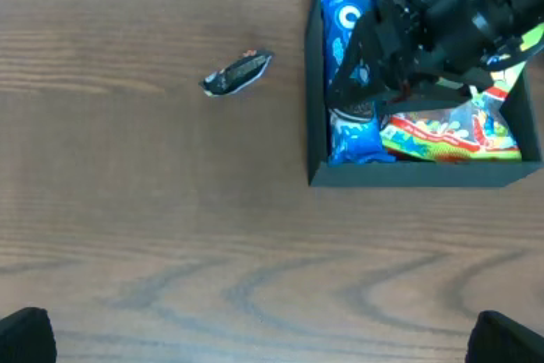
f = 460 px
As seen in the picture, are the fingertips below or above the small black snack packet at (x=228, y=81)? In the picture, the fingertips are below the small black snack packet at (x=228, y=81).
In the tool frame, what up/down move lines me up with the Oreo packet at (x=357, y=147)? The up/down move of the end effector in its own frame that lines it up with the Oreo packet at (x=357, y=147) is 3.1 in down.
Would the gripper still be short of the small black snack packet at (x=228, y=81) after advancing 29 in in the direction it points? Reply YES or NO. NO
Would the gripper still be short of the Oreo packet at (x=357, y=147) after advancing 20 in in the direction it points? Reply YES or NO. NO
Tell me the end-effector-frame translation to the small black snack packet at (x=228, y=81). The gripper should go 1.2 in left, 2.0 in down and 15.8 in forward.
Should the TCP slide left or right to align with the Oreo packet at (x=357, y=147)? Going by the photo, right.
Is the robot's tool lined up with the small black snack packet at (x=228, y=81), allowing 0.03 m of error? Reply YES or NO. NO
